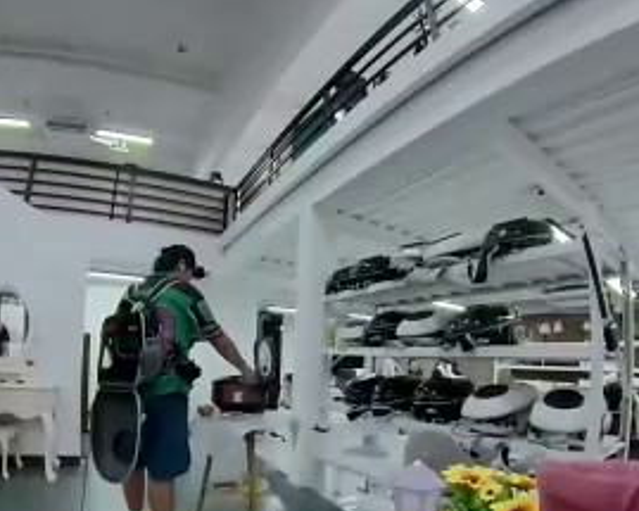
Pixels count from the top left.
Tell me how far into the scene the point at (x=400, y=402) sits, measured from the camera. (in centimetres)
204.3
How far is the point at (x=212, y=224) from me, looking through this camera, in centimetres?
495.6
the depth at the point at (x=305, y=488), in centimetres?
244.8
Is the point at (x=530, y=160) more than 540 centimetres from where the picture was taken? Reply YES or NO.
NO.
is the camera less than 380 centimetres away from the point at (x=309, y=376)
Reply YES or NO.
YES.
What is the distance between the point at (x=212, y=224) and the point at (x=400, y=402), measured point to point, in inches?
148.7
